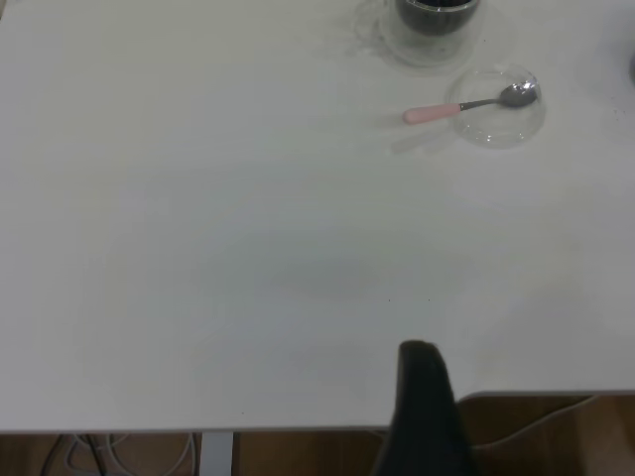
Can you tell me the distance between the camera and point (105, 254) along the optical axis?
0.51 meters

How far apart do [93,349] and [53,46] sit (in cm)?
31.5

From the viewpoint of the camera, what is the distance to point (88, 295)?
493 mm

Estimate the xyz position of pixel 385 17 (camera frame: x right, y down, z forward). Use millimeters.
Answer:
(62, -230, 616)

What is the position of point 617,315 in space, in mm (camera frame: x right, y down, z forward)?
(232, 56, 487)

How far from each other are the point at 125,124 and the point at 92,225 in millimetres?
105

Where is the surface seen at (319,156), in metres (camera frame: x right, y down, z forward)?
(-0.004, -0.081, 0.548)

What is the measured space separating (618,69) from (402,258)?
292 millimetres

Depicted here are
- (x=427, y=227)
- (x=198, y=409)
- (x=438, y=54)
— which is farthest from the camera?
(x=438, y=54)

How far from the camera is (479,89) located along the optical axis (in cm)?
57.8

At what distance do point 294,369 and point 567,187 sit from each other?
0.28m

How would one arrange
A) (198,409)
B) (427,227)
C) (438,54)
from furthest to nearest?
1. (438,54)
2. (427,227)
3. (198,409)

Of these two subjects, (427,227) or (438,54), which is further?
(438,54)

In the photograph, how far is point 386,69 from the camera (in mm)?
589

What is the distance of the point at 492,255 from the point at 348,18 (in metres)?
0.29

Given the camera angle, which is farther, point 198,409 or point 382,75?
point 382,75

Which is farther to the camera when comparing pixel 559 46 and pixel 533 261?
pixel 559 46

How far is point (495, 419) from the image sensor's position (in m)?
1.12

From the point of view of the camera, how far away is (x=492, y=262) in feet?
1.66

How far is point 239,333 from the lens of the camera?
48.0cm

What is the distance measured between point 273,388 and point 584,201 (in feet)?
1.01

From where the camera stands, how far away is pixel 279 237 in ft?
1.69

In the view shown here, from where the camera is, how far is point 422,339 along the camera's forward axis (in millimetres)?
478
